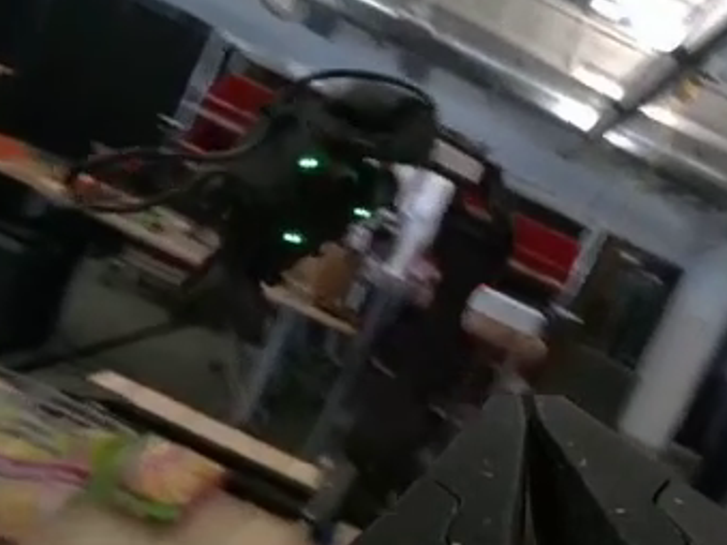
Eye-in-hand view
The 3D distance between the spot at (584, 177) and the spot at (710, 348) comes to 1.48 m.
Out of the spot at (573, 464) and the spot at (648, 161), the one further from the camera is the spot at (648, 161).
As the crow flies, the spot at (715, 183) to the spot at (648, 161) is 0.48 m.
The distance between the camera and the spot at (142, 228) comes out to 3.16 m.
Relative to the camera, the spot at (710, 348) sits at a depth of 4.47 m.
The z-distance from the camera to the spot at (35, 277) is 3.17 m.
